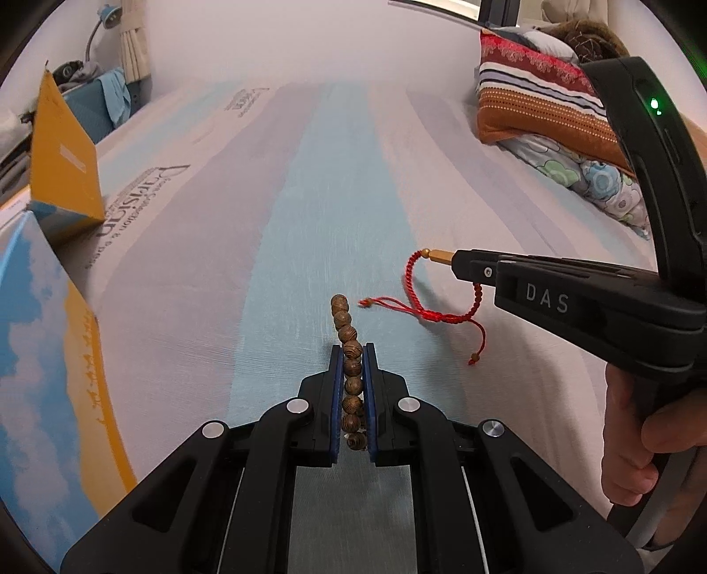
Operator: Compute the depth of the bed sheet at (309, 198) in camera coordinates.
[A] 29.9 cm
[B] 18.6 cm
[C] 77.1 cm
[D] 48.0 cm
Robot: A
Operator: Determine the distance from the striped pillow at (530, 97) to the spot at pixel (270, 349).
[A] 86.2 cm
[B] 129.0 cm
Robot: A
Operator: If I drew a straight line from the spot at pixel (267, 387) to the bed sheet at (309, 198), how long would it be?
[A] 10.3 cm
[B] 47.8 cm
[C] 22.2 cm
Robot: C
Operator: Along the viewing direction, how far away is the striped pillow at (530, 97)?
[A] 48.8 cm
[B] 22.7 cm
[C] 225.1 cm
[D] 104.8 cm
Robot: A
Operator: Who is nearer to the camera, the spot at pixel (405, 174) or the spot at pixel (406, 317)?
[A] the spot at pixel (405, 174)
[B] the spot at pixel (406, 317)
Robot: B
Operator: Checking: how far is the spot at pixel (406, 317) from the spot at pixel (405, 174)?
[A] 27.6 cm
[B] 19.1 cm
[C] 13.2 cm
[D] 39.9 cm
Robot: A
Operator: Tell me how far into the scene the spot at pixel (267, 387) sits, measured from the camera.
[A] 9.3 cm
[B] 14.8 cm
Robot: B
